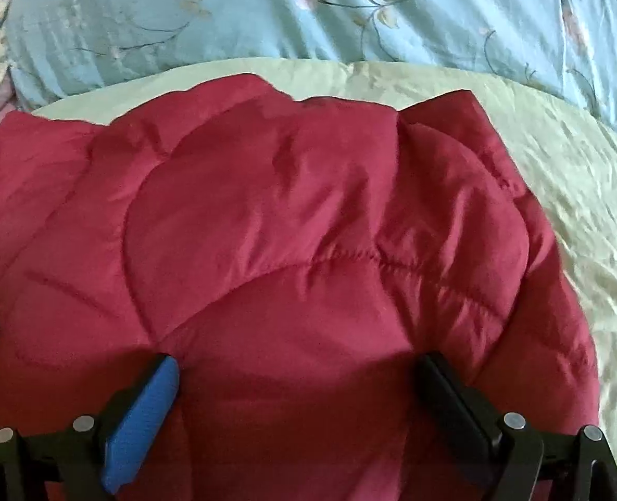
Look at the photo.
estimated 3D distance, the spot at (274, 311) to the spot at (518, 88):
45 centimetres
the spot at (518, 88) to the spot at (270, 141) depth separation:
19 centimetres
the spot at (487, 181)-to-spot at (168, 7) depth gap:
21 centimetres
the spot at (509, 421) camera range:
6 centimetres
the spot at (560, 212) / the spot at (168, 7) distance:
55 centimetres
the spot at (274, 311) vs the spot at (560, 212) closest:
The spot at (274, 311)
